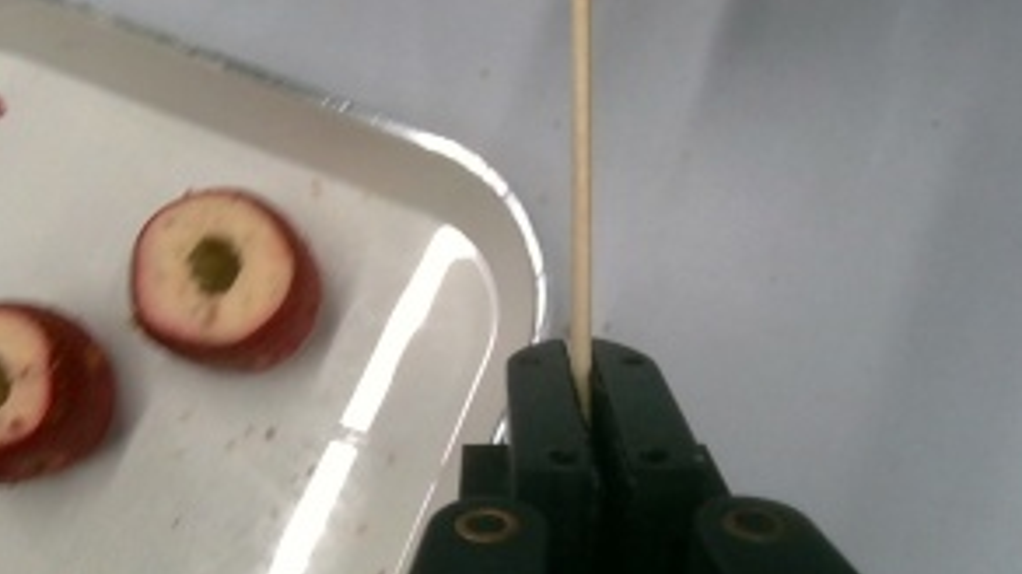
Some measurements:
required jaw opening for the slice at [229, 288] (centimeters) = 3
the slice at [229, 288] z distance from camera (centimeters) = 12
